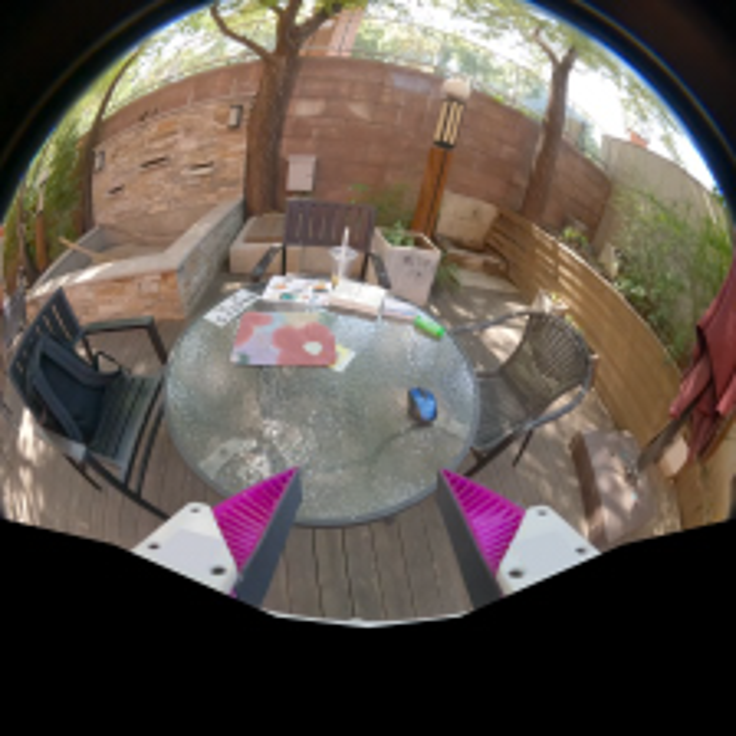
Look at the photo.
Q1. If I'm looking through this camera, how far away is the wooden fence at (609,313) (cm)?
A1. It's about 176.4 cm away.

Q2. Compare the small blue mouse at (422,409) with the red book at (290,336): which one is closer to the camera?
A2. The small blue mouse is closest.

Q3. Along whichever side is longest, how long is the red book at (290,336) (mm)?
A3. I'd say 244 mm.

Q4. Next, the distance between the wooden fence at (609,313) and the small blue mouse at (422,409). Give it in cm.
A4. Straight line: 235.5 cm.

